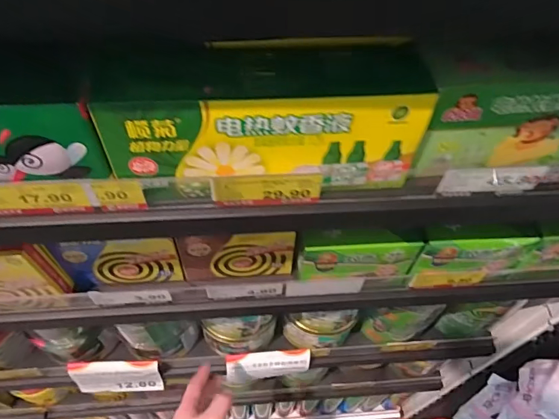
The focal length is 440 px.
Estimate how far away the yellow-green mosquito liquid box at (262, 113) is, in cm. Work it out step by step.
Edges: (88, 104), (436, 104)
Actual span ≈ 28.3 cm
Span in pixels = 436 - 88 = 348 px
Distance = focal length × actual span / span in pixels = 440 × 28.3 / 348 = 35.8 cm
